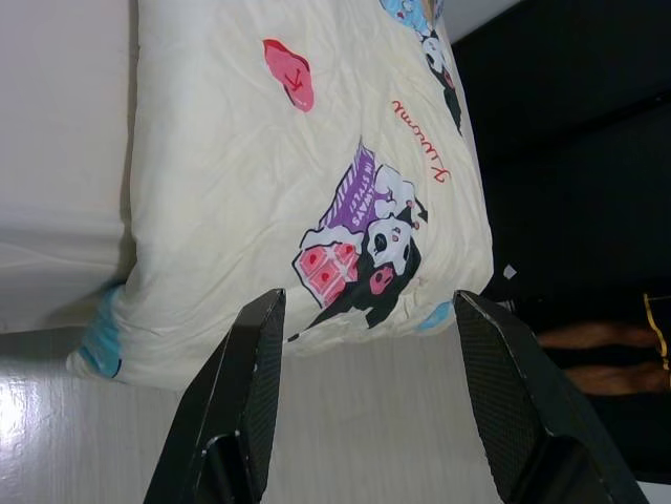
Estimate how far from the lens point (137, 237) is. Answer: 276 millimetres or so.
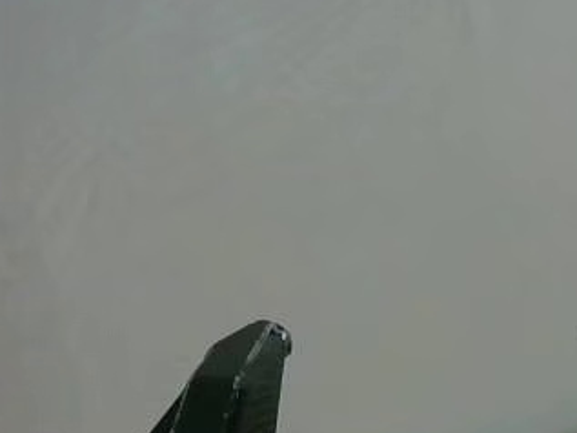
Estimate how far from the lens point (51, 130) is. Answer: 408 millimetres or so.
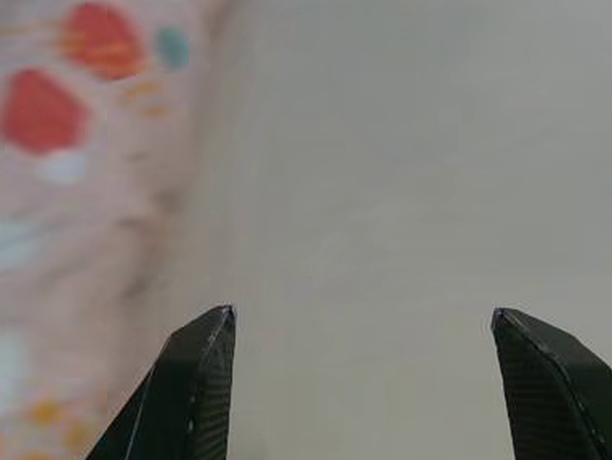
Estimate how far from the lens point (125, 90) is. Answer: 415 millimetres or so.
